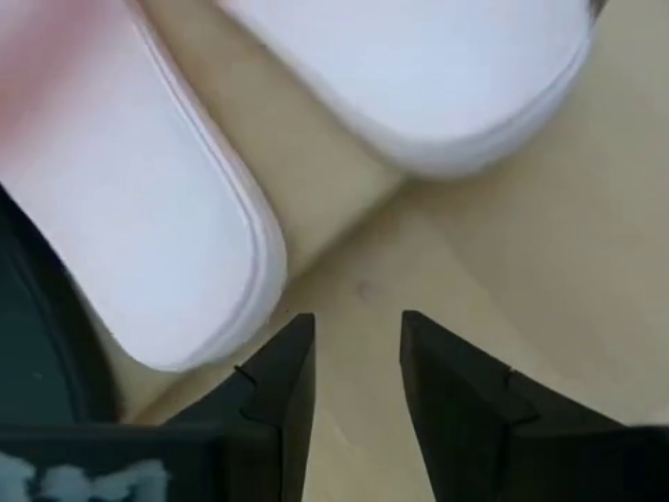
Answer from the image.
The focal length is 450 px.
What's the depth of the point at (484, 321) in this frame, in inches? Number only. 8.0
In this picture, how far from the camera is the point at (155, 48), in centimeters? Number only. 15.9
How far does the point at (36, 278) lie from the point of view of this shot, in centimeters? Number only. 18.3
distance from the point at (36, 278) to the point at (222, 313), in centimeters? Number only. 9.7
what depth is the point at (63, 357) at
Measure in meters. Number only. 0.180
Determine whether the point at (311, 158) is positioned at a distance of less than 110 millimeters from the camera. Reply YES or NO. NO.
